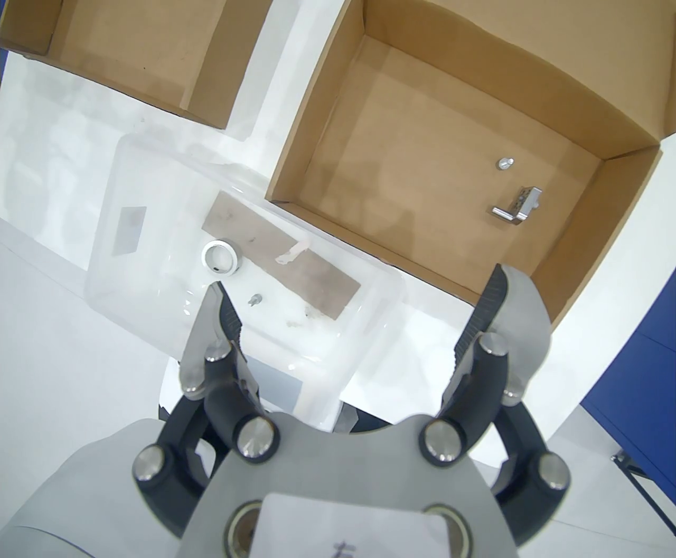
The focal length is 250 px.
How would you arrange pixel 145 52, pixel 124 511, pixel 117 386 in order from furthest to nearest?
pixel 117 386, pixel 145 52, pixel 124 511

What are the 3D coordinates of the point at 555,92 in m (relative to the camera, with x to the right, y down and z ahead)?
(0.196, -0.165, 0.226)

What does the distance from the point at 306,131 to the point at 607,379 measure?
1.023 m

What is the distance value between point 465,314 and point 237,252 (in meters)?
0.304

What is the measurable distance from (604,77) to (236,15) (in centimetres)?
34.8

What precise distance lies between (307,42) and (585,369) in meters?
0.535

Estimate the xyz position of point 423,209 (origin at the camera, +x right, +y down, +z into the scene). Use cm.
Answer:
(9.1, -6.7, 29.6)

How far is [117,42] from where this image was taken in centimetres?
28.4

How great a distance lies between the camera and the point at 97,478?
0.819ft

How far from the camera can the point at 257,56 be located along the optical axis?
0.916 ft

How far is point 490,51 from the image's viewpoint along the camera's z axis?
22.0cm

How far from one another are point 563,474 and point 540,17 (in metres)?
0.330

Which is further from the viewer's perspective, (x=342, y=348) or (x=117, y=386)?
(x=117, y=386)

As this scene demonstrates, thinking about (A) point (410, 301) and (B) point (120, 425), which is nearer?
(A) point (410, 301)

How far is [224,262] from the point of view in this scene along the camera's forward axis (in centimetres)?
33.5

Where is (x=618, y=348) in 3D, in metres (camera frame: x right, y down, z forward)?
(0.358, 0.107, 0.314)

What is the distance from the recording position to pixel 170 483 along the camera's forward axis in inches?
2.45

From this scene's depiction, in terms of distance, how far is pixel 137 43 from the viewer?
0.284 m

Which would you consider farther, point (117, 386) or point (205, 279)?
point (117, 386)

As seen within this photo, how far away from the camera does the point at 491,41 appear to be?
0.691ft

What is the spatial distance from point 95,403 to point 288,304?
1.980m

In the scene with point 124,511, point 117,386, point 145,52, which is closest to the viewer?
point 124,511

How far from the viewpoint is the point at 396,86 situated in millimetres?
272
